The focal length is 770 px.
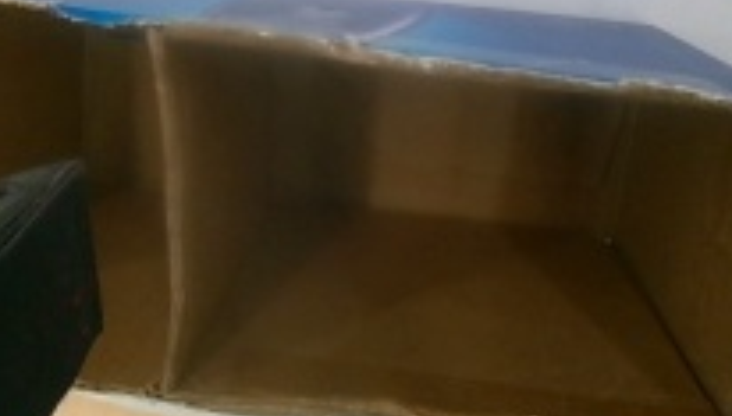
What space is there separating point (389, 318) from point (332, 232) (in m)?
0.074

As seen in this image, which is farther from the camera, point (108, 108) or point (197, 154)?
point (108, 108)

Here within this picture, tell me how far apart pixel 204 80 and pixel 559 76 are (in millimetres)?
99

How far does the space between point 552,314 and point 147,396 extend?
13.6 cm

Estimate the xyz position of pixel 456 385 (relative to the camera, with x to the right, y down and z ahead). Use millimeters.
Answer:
(25, 49, 222)

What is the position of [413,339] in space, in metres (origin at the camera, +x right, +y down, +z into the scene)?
(0.015, 0.040, 0.244)

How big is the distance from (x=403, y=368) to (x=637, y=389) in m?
0.067

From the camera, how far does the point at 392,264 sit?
297 millimetres

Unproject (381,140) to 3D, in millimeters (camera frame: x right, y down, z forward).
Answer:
(7, -31, 344)

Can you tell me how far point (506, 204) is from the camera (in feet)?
1.145

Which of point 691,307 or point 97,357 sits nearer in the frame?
point 97,357

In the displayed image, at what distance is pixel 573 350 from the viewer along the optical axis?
0.246m

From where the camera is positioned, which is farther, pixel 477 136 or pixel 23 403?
pixel 477 136

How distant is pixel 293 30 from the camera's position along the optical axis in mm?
178

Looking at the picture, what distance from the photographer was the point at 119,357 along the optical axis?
0.220 metres

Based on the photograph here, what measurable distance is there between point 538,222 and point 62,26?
0.223 metres

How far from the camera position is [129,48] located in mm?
337

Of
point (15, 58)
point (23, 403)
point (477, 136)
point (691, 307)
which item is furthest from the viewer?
point (477, 136)

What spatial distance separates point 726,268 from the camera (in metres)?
0.216

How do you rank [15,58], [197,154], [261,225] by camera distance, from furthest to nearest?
1. [261,225]
2. [15,58]
3. [197,154]

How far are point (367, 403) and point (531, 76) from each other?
98 millimetres

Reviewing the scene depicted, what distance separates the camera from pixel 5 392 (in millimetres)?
75

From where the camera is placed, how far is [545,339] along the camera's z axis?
0.824ft
